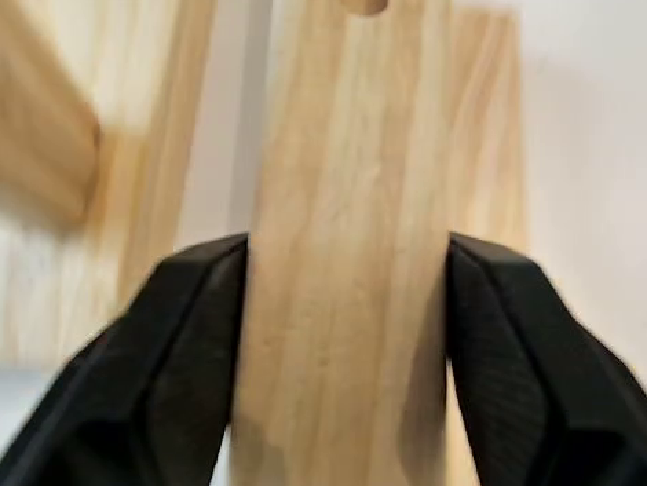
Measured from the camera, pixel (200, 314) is 0.07 m away.
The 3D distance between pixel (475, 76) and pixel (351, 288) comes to 0.12 m.
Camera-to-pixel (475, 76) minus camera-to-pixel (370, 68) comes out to 0.07 m.
